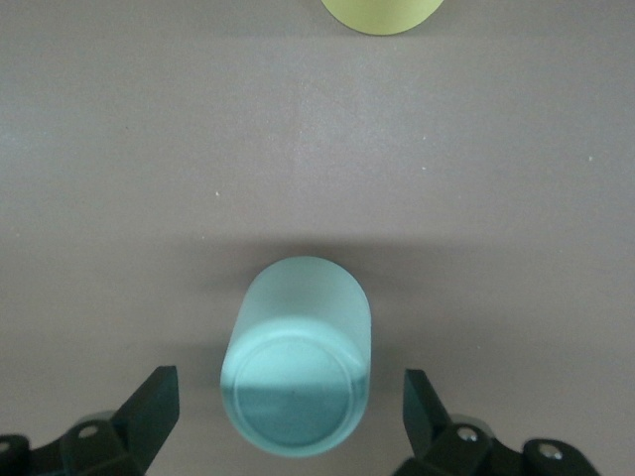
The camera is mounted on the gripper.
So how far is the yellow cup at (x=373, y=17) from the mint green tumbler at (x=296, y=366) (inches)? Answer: About 6.6 inches.
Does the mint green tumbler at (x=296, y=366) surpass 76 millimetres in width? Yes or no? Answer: No.
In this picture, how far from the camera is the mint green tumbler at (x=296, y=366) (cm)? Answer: About 13.5 centimetres.
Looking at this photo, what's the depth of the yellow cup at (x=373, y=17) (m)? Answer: About 0.189 metres.
